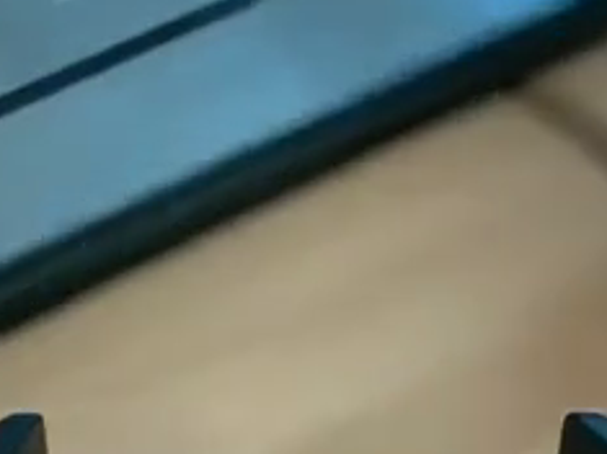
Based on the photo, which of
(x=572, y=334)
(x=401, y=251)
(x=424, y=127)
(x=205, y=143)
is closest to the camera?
(x=572, y=334)

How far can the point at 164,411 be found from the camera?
0.29 m

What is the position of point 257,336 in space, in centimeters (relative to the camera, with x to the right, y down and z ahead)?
(-1.8, 4.2, 31.5)

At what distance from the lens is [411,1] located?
171.4 centimetres

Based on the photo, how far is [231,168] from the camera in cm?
36.6

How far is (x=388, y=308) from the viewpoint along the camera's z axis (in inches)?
12.72

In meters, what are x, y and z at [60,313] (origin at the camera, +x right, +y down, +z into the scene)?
(-0.097, 0.034, 0.323)

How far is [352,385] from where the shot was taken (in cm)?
30.0

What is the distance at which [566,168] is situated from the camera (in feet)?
1.22

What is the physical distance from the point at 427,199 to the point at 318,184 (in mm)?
46

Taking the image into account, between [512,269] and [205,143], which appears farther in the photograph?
[205,143]

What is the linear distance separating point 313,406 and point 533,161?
0.506 ft

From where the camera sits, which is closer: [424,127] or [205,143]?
[424,127]

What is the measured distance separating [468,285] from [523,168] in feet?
0.23

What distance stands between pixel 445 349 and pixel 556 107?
5.75 inches

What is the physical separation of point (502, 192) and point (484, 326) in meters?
0.07

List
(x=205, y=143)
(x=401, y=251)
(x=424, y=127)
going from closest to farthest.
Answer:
1. (x=401, y=251)
2. (x=424, y=127)
3. (x=205, y=143)

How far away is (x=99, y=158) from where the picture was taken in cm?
145.0

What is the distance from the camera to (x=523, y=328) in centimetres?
31.6

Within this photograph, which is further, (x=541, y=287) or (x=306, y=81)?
(x=306, y=81)

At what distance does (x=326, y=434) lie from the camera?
0.941 feet

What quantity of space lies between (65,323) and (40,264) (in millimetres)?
28

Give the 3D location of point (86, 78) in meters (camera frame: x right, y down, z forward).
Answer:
(-0.423, -0.285, 1.616)
